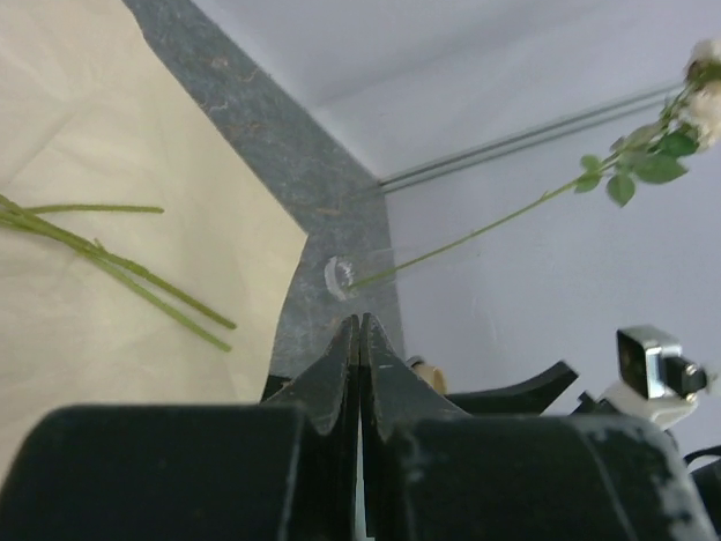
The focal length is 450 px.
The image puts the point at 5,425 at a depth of 258 mm.
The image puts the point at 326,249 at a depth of 678 mm.
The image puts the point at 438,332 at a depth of 900 mm.
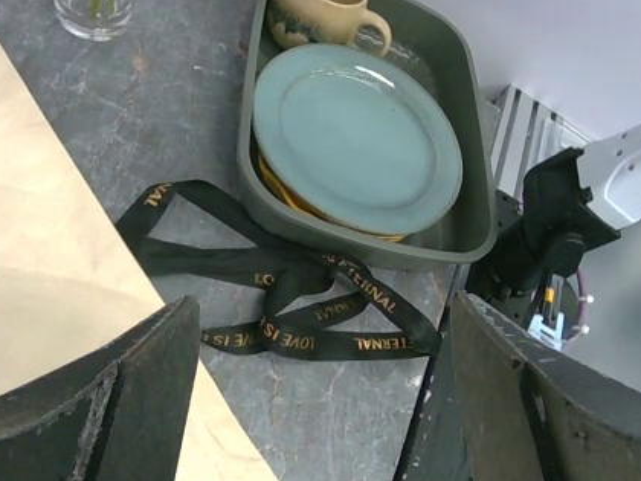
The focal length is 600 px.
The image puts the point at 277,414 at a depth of 455 mm.
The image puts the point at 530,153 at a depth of 748 mm.
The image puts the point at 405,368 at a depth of 520 mm.
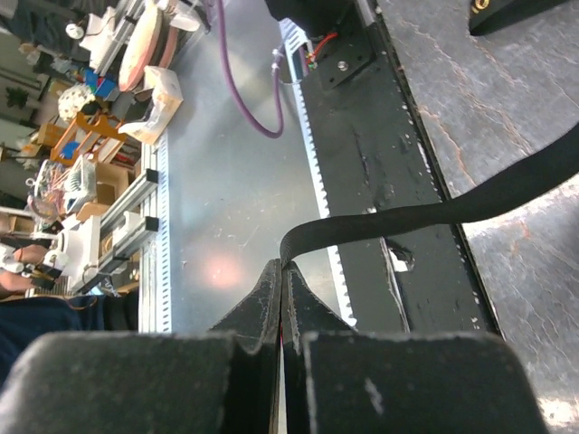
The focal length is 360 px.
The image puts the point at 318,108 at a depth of 428 mm.
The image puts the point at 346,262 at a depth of 359 mm.
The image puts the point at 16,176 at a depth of 3530 mm.
